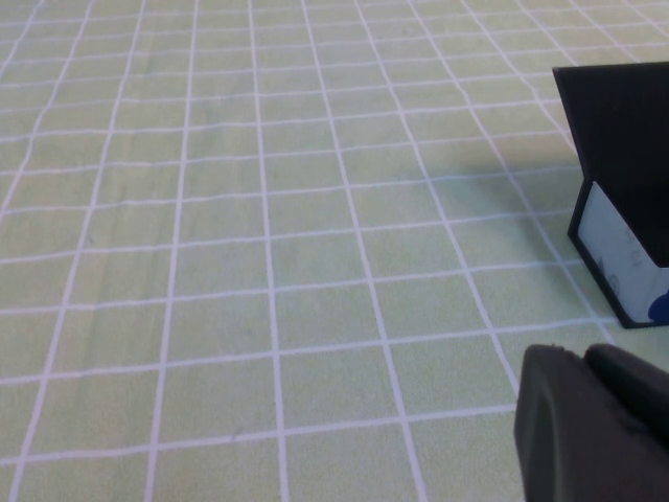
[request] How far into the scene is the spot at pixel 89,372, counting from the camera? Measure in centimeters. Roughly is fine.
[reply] Approximately 27 cm
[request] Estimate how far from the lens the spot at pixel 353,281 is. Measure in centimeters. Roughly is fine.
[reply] Approximately 30 cm
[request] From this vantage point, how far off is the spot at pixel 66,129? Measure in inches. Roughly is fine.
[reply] Approximately 16 in
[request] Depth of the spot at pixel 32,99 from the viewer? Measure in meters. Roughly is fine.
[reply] Approximately 0.44 m
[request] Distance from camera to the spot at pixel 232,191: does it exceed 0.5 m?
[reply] No
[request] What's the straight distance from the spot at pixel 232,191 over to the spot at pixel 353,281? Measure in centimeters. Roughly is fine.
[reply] Approximately 10 cm
